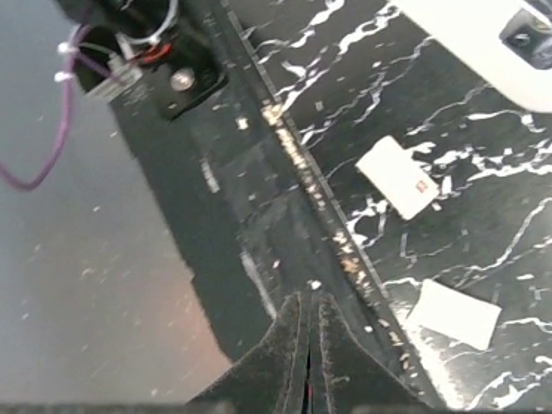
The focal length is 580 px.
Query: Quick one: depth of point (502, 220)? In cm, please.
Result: roughly 39.2 cm
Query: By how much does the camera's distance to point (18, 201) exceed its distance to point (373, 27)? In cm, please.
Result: roughly 12.6 cm
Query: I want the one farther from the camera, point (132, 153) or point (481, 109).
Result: point (132, 153)
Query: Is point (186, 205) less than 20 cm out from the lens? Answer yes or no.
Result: no
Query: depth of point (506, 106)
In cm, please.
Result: roughly 40.4 cm
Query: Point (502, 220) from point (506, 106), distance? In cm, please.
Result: roughly 8.2 cm
